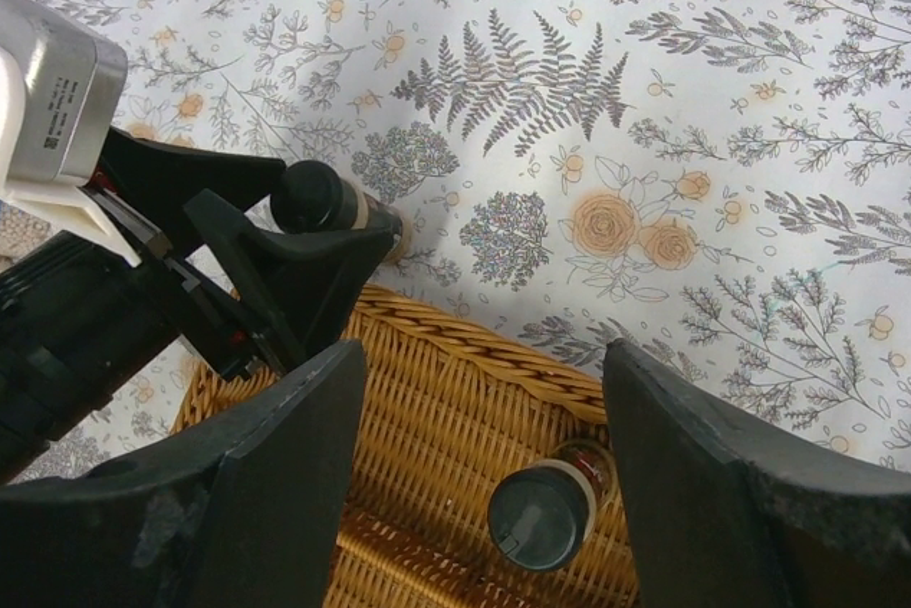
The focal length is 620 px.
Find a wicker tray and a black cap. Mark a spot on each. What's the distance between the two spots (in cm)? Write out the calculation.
Wicker tray: at (472, 401), depth ~ 37.4 cm
Black cap: at (539, 505), depth ~ 25.1 cm
Difference in the image plane ~ 3.4 cm
Depth difference = 37.4 - 25.1 = 12.3 cm
Total distance = sqrt(difference in the image plane**2 + depth difference**2) = sqrt(3.4**2 + 12.3**2) = 12.8 cm
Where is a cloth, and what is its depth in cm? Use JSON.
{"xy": [734, 164], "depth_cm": 36.6}
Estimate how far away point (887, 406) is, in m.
0.329
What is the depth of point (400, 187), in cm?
41.5
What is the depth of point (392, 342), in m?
0.393
